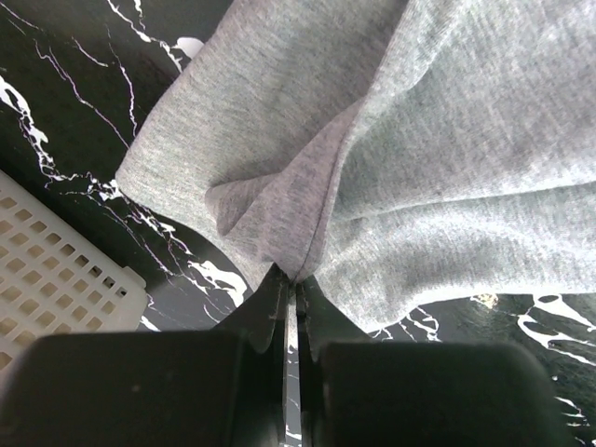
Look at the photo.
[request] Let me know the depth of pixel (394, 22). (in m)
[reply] ~0.104 meters
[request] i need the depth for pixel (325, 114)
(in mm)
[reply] ~131 millimeters
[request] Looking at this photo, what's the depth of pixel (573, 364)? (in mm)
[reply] ~166 millimeters
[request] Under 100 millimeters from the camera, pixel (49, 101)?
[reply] Nope
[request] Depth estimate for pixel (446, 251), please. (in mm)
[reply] ~143 millimeters
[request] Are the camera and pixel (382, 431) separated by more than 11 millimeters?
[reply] Yep
